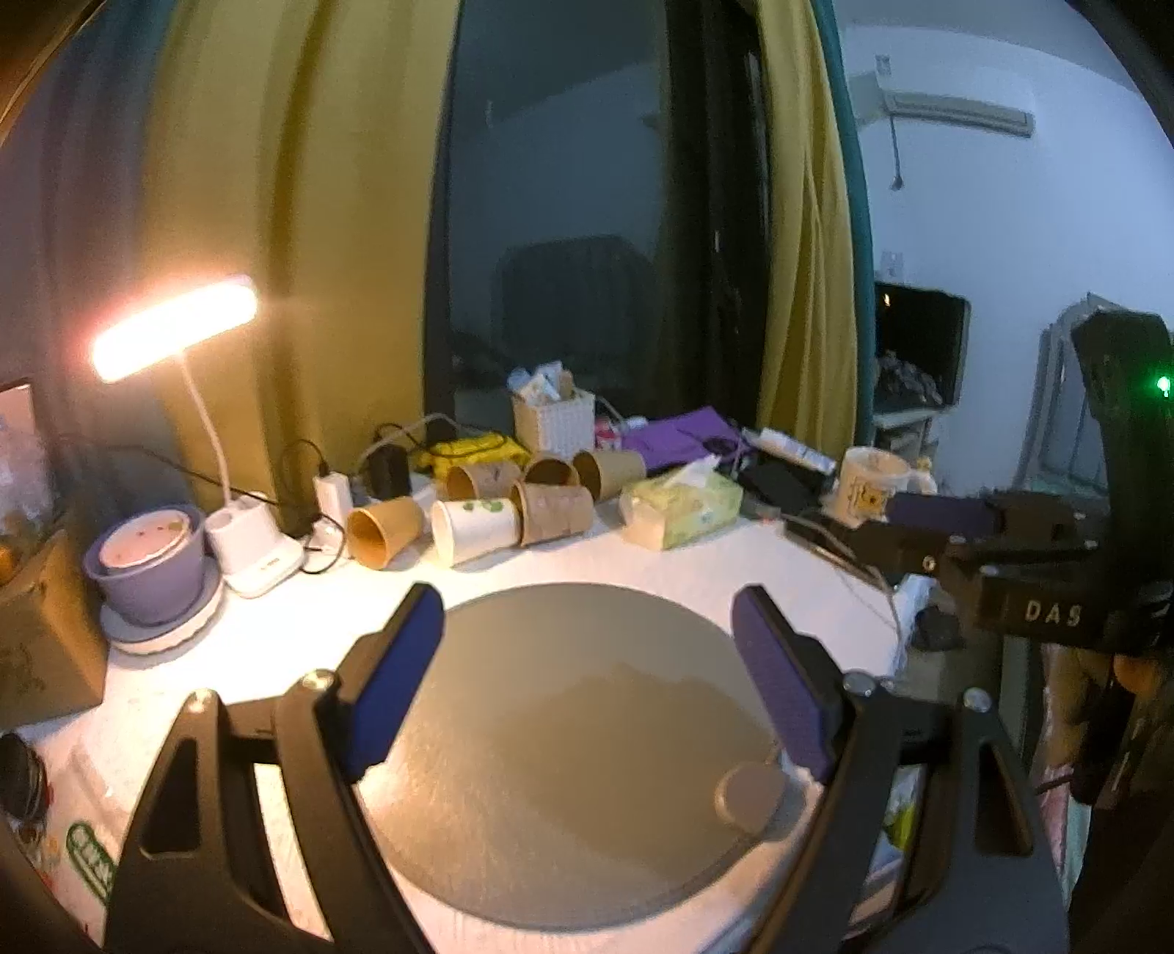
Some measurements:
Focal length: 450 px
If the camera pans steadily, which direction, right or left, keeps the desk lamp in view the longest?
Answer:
left
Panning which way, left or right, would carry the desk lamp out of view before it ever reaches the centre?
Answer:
right
